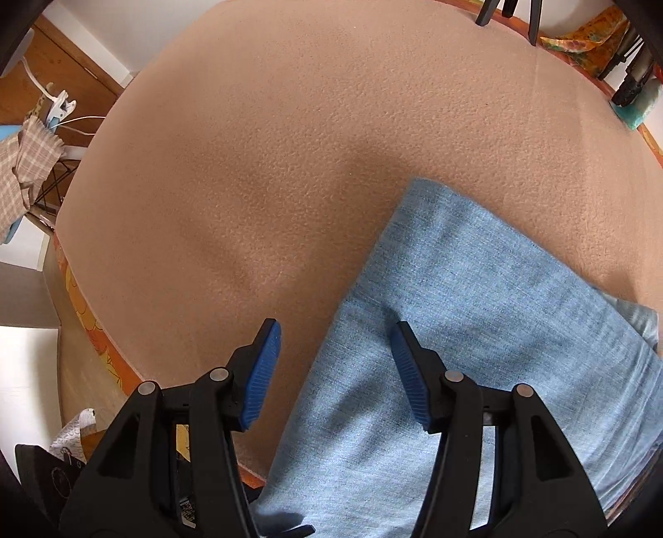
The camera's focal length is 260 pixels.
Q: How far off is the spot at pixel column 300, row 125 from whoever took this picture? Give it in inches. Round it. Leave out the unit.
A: 6
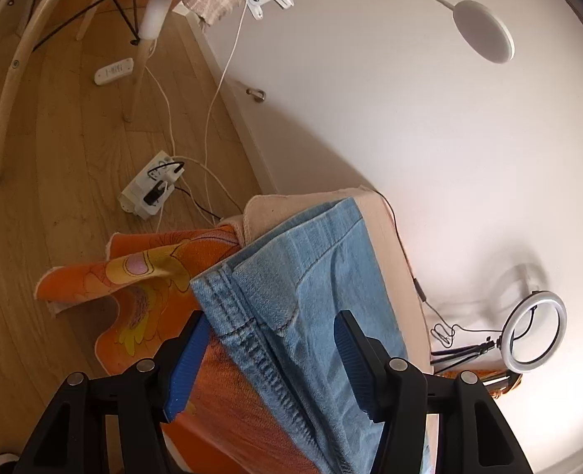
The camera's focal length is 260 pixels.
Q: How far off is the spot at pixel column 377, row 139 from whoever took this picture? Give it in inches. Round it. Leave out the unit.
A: 26
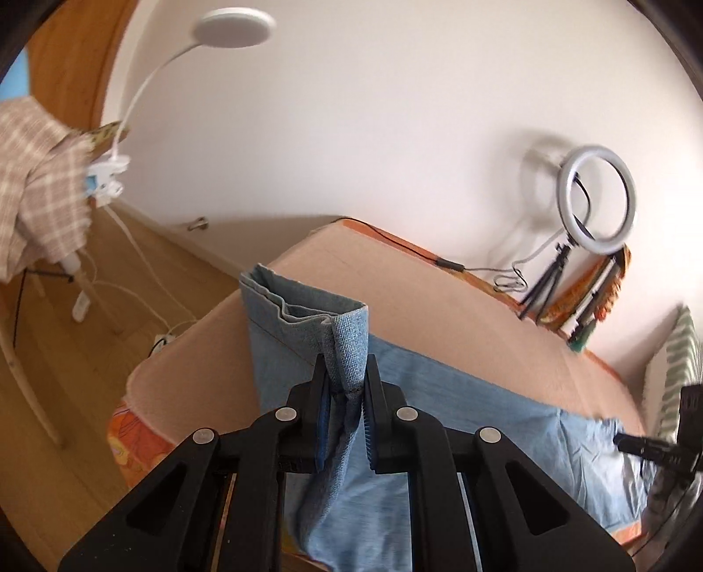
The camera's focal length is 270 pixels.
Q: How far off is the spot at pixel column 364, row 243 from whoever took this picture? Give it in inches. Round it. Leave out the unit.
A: 22
